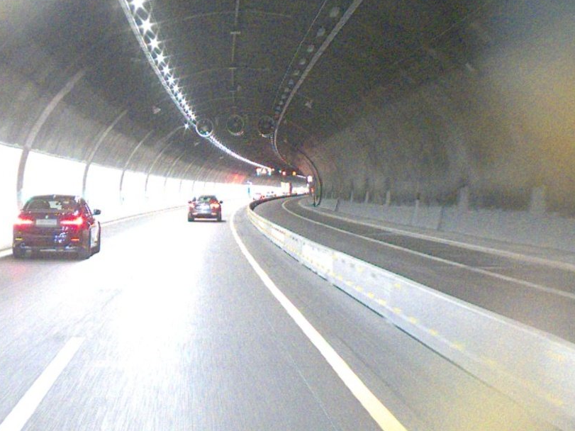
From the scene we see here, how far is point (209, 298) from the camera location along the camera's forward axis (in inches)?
669

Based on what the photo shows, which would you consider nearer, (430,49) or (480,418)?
(480,418)

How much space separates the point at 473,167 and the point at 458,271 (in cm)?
1914

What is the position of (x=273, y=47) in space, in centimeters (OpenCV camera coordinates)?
(-68, -749, 5358)

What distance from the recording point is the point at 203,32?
159ft

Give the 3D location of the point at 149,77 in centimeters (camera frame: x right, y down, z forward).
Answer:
(-688, -657, 5681)

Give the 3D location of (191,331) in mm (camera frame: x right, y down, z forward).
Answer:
(-1096, 1250, 12949)

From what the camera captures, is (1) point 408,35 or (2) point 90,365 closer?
(2) point 90,365

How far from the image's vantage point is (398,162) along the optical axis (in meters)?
59.5

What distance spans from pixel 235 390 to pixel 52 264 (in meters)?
16.8

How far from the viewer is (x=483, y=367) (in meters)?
9.83

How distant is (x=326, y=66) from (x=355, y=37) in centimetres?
1114

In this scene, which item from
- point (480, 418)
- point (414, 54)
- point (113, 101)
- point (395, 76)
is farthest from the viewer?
point (113, 101)

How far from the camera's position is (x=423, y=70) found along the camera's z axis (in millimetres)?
40902

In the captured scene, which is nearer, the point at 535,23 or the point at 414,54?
the point at 535,23

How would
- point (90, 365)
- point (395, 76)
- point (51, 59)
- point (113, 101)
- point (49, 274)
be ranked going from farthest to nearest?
point (113, 101), point (395, 76), point (51, 59), point (49, 274), point (90, 365)

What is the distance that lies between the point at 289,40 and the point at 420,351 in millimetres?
39893

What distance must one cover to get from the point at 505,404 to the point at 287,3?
33.6 metres

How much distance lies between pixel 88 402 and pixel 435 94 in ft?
116

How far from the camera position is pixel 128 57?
46738mm

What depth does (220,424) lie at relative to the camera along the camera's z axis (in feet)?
25.6

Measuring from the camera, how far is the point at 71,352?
1122 cm

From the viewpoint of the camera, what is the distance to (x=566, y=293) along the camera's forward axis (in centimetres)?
1871
